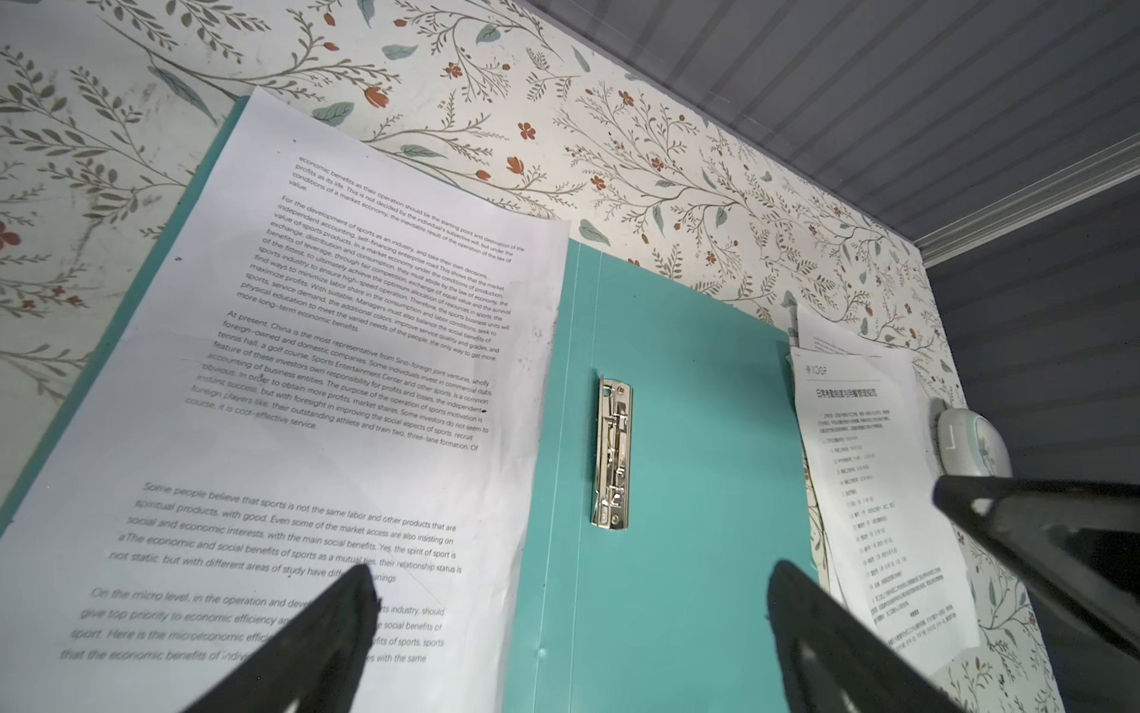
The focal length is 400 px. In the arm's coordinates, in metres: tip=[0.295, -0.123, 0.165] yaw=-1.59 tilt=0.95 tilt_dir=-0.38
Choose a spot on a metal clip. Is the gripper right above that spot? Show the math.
Metal clip: pixel (615, 394)
Where the gripper would land: (442, 560)
Offset right in the picture ~ 0.113 m
Offset up in the picture ~ 0.102 m
Picture right, in the arm's axes = (cos(yaw), sin(yaw)) = (cos(-1.59), sin(-1.59)) = (-0.019, -1.000)
Picture up, in the arm's axes = (-sin(yaw), cos(yaw)) = (1.000, -0.019)
Move = offset right * picture right + offset up * picture up = 0.113 * (-0.019, -1.000) + 0.102 * (1.000, -0.019) = (0.100, -0.115) m
New position = tip + move = (0.295, -0.123) + (0.100, -0.115) = (0.395, -0.238) m
Length of the move = sqrt(0.100**2 + (-0.115)**2) = 0.152 m
Lined up (within 0.02 m)? 0.152 >= 0.02, so no
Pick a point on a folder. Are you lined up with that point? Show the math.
Folder: pixel (643, 630)
Where the gripper would land: (442, 560)
Offset right in the picture ~ 0.131 m
Offset up in the picture ~ -0.041 m
Picture right, in the arm's axes = (cos(yaw), sin(yaw)) = (cos(-1.59), sin(-1.59)) = (-0.019, -1.000)
Picture up, in the arm's axes = (-sin(yaw), cos(yaw)) = (1.000, -0.019)
Move = offset right * picture right + offset up * picture up = 0.131 * (-0.019, -1.000) + (-0.041) * (1.000, -0.019) = (-0.043, -0.130) m
New position = tip + move = (0.295, -0.123) + (-0.043, -0.130) = (0.252, -0.253) m
Length of the move = sqrt((-0.043)**2 + (-0.130)**2) = 0.137 m
Lined up (within 0.02 m)? 0.137 >= 0.02, so no
